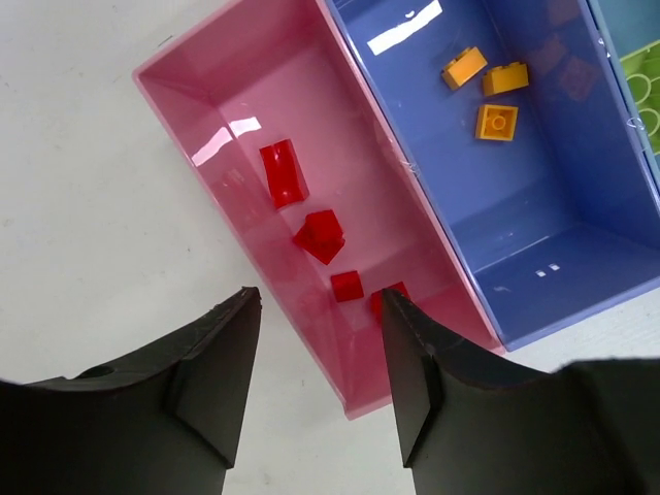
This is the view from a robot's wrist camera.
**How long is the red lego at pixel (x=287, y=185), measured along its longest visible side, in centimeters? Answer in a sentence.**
Taking its longest dimension, the red lego at pixel (x=287, y=185) measures about 3.2 cm.

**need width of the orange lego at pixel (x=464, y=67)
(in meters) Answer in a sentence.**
The orange lego at pixel (x=464, y=67) is approximately 0.012 m in width.

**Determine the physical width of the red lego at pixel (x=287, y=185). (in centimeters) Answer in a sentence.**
Measured across, the red lego at pixel (x=287, y=185) comes to 1.8 cm.

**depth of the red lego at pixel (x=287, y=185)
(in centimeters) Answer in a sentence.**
The red lego at pixel (x=287, y=185) appears at a camera distance of 21.0 cm.

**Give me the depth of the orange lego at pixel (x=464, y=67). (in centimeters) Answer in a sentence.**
Seen from the camera, the orange lego at pixel (x=464, y=67) lies at a depth of 18.9 cm.

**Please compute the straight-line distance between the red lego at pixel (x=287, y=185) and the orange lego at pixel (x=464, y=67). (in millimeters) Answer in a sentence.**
A straight line from the red lego at pixel (x=287, y=185) to the orange lego at pixel (x=464, y=67) would be 103 mm long.

